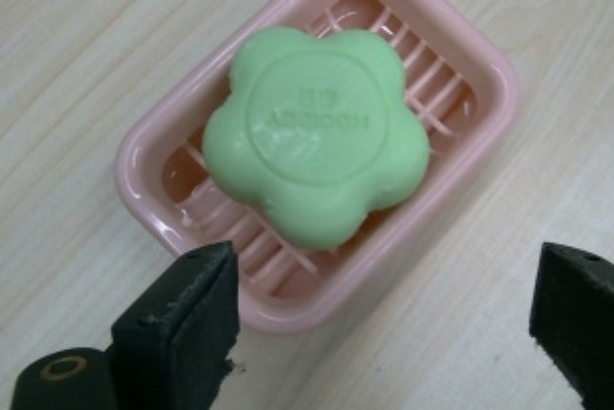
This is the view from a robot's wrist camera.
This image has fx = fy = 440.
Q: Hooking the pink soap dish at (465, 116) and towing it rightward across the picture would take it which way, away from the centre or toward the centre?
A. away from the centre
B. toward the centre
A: A.
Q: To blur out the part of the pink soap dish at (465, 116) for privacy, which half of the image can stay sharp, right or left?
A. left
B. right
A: A.
